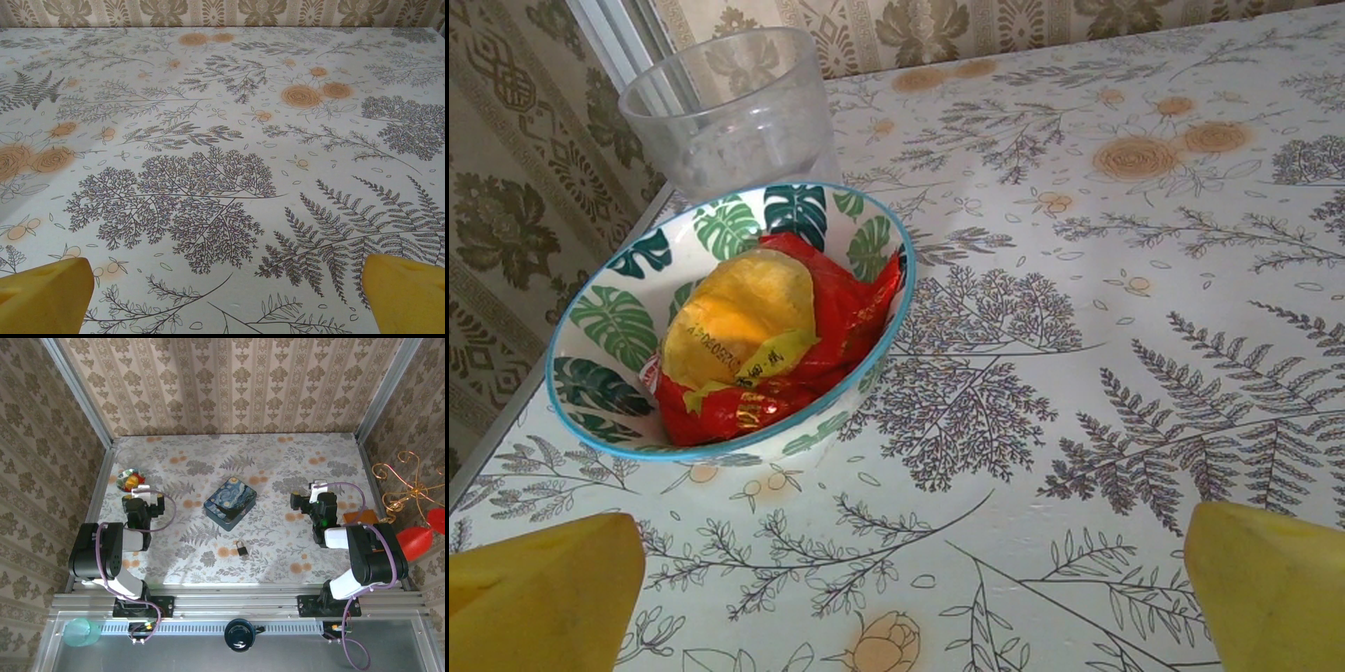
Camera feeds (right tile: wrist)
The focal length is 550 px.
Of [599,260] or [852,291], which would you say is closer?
[852,291]

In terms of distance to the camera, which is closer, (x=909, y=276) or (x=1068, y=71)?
(x=909, y=276)

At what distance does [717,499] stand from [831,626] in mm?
63

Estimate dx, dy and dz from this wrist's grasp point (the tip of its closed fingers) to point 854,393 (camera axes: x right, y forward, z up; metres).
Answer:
(-0.015, 0.062, 0.018)

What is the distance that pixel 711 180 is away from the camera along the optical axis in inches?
8.67

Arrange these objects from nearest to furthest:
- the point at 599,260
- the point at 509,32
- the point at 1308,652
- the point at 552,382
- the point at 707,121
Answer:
the point at 1308,652 < the point at 552,382 < the point at 707,121 < the point at 509,32 < the point at 599,260

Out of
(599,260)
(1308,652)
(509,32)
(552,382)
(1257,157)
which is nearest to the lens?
(1308,652)

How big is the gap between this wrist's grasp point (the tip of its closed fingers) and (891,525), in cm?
8.2

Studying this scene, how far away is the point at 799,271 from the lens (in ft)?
0.615

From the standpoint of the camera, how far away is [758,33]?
0.248 metres

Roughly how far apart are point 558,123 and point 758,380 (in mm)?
308

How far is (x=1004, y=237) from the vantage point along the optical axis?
255 millimetres

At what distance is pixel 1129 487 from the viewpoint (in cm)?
16.5

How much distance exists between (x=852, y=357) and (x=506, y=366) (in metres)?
0.264

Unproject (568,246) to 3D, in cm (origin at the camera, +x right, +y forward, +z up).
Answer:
(-22.8, 37.0, 6.1)

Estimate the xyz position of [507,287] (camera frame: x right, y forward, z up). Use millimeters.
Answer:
(-237, 324, 30)

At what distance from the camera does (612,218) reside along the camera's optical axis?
0.409m

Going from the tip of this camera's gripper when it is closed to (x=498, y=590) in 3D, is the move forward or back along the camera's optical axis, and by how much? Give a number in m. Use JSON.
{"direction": "back", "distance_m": 0.026}

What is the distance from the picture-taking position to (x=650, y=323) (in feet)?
0.686

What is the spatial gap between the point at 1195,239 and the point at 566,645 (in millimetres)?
246

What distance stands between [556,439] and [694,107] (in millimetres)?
162

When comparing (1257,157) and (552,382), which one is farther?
(1257,157)

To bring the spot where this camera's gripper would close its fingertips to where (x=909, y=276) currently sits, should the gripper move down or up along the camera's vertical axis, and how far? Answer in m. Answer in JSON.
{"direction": "up", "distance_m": 0.053}

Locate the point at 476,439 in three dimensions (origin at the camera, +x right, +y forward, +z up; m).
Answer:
(-0.238, 0.302, -0.057)

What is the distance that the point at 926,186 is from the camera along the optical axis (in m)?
0.296

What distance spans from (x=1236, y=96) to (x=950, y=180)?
163 mm

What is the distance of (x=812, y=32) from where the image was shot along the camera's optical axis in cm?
41.1
